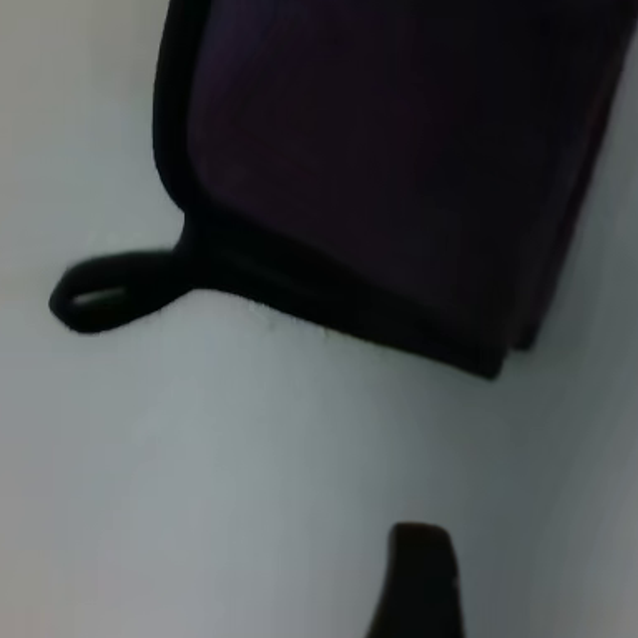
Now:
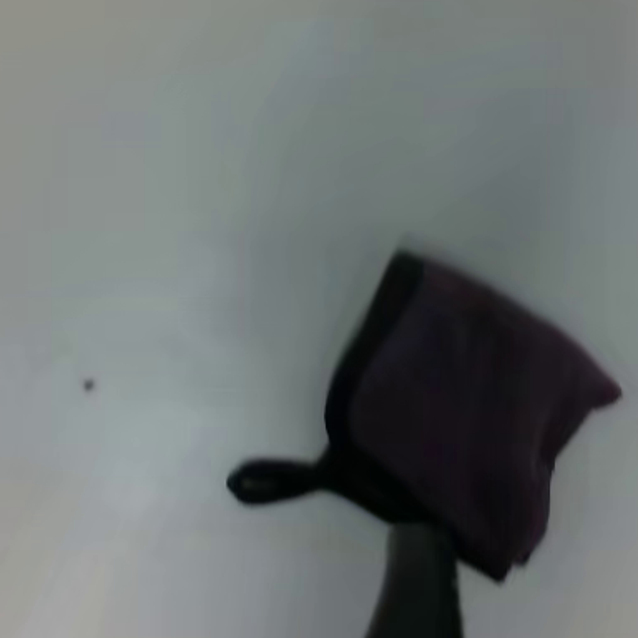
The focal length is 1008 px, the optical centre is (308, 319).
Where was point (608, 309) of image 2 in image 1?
out of view
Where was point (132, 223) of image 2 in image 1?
out of view
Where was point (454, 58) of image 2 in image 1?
out of view
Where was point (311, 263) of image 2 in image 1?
out of view
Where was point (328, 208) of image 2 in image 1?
out of view
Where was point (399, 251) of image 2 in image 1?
out of view
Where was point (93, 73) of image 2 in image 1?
out of view
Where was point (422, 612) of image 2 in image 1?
on the gripper
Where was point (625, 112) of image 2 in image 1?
out of view
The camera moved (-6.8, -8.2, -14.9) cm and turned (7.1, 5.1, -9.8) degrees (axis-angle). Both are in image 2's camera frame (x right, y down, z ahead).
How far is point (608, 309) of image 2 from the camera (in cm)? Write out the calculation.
Same point in image 1: out of view, so can't triangulate
Depth by eye: about 44.1 cm
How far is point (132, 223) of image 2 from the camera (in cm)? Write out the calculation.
Same point in image 1: out of view, so can't triangulate
Depth by eye: about 41.7 cm
